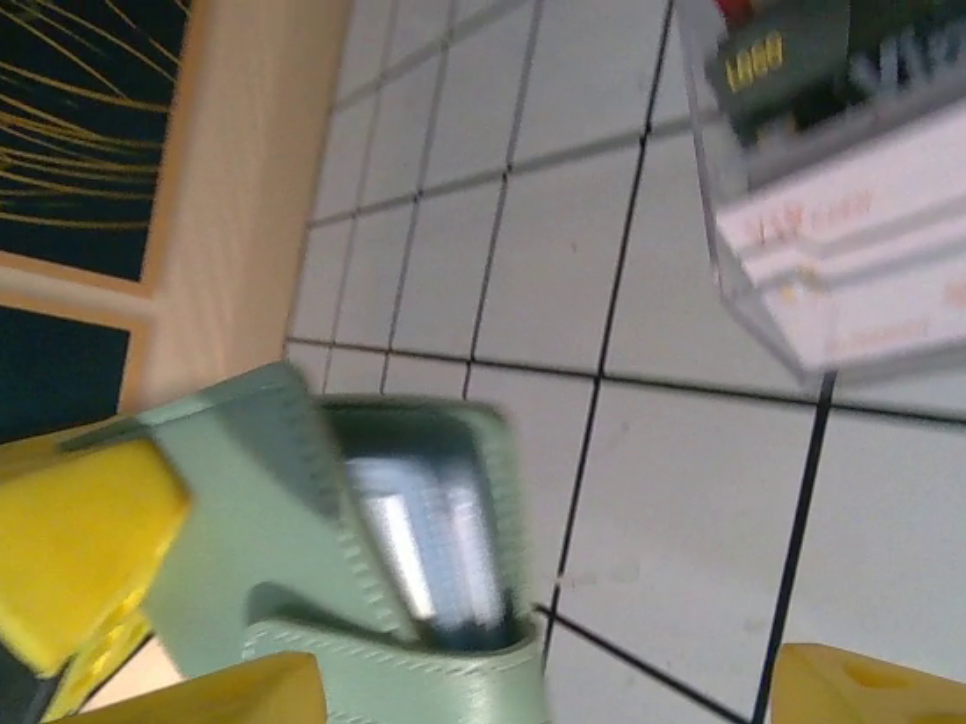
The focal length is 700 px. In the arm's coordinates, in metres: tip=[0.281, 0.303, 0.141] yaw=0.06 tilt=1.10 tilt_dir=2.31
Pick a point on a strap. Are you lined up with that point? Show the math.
Strap: at (464, 703)
Going straight down, the gripper lands at: (954, 658)
Error right in the picture ≈ -0.024 m
Error up in the picture ≈ -0.004 m
Picture right, in the arm's axes = (cos(yaw), sin(yaw)) = (cos(0.06), sin(0.06)) = (0.998, 0.060)
Picture up, in the arm's axes = (-sin(yaw), cos(yaw)) = (-0.060, 0.998)
Move = error right × picture right + error up × picture up = -0.024 × (0.998, 0.060) + (-0.004) × (-0.060, 0.998) = (-0.024, -0.005) m
Target = tip + move = (0.281, 0.303) + (-0.024, -0.005) = (0.257, 0.298) m
Distance to move = √((-0.024)² + (-0.005)²) = 0.025 m
Lined up (within 0.02 m)? 0.025 ≥ 0.02, so no
